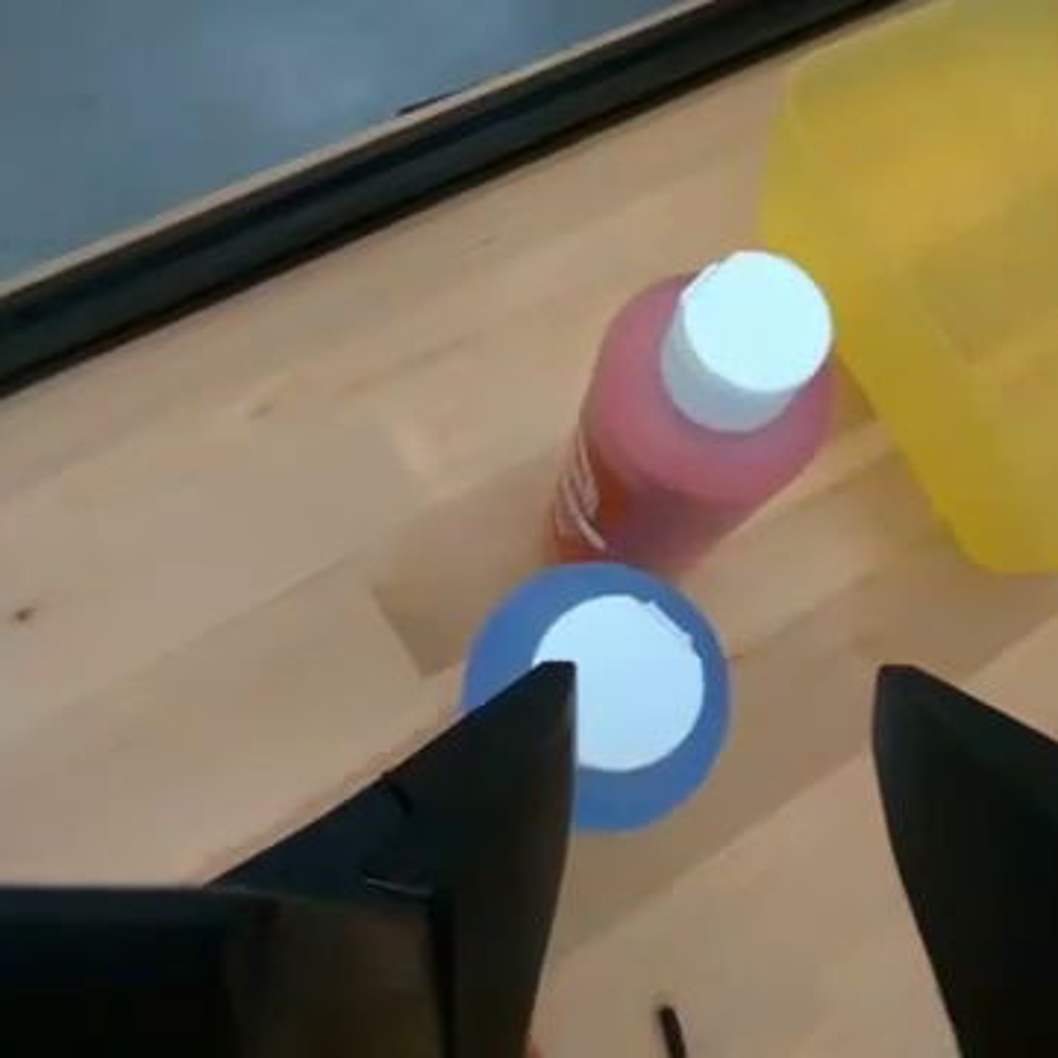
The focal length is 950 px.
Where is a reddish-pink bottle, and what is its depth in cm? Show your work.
Position in the image: (706, 409)
Edges: (592, 383), (813, 454)
Apparent size = √((813 − 592)² + (454 − 383)²) = 232 px
Real size ≈ 4.7 cm
Distance from the camera = focal length × real size ÷ apparent size = 950 × 4.7 ÷ 232 = 19.2 cm
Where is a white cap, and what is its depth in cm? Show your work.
Position in the image: (753, 324)
Edges: (680, 410), (803, 272)
Apparent size = √((803 − 680)² + (410 − 272)²) = 185 px
Real size ≈ 3.3 cm
Distance from the camera = focal length × real size ÷ apparent size = 950 × 3.3 ÷ 185 = 16.9 cm
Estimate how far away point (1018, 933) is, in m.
0.073
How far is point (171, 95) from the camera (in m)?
1.255
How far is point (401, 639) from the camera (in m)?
0.302
